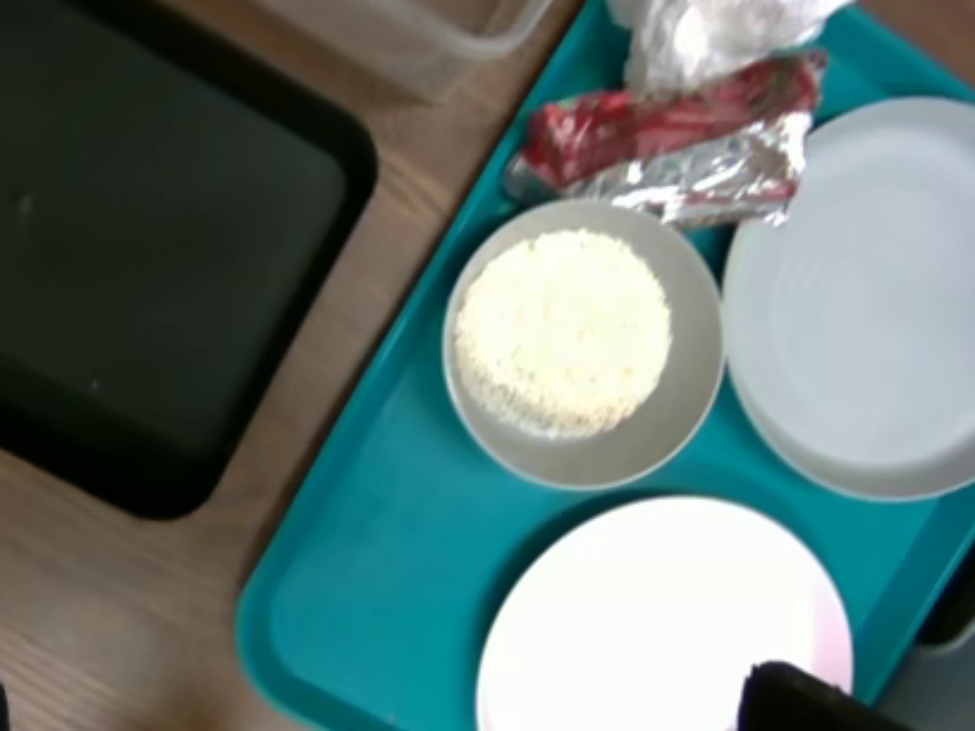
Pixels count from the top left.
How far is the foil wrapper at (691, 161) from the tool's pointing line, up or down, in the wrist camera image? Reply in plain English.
Jog 2.7 centimeters up.

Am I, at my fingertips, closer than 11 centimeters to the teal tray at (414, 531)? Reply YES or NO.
NO.

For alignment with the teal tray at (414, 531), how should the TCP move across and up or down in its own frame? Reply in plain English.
To center the teal tray at (414, 531) on the tool axis, the gripper moves 2.0 centimeters right and 14.0 centimeters down.

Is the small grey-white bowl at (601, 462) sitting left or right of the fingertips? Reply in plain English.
From what I can see, right.

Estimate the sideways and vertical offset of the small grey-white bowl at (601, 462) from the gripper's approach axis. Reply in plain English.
The gripper should go 10.4 centimeters right and 10.2 centimeters down.

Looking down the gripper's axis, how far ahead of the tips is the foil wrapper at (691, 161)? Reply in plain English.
Roughly 26.3 centimeters.

